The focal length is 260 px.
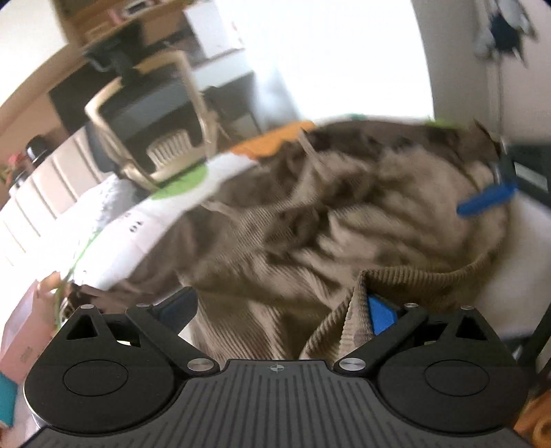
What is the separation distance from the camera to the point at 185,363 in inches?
2.39

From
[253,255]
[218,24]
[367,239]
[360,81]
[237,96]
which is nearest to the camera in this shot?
[367,239]

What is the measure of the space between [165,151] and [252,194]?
85.4 centimetres

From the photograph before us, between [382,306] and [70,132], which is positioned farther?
[70,132]

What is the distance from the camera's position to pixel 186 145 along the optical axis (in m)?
1.035

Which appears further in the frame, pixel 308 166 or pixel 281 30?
pixel 281 30

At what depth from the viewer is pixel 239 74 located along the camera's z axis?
135.7 cm

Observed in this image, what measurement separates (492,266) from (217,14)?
1.801 m

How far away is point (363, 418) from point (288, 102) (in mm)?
1471

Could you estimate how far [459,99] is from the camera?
2.061ft

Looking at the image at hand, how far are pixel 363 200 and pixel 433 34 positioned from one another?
0.659 meters

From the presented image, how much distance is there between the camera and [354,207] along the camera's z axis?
246mm

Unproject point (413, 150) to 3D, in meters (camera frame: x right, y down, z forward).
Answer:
(0.184, -0.105, 0.308)

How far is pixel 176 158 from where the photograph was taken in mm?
1032

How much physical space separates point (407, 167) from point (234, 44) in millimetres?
1550

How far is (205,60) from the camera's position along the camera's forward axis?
1.352m

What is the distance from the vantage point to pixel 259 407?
4.6 cm

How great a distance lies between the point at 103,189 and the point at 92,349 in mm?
1196

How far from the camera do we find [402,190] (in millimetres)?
265

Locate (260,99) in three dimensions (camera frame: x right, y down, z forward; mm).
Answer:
(-109, -859, 1587)

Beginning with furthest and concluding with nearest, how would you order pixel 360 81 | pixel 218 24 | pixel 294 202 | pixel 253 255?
1. pixel 218 24
2. pixel 360 81
3. pixel 294 202
4. pixel 253 255

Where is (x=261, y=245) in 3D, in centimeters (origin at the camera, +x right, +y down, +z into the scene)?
(-1.6, 1.8, 26.5)

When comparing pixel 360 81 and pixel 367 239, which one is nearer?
pixel 367 239
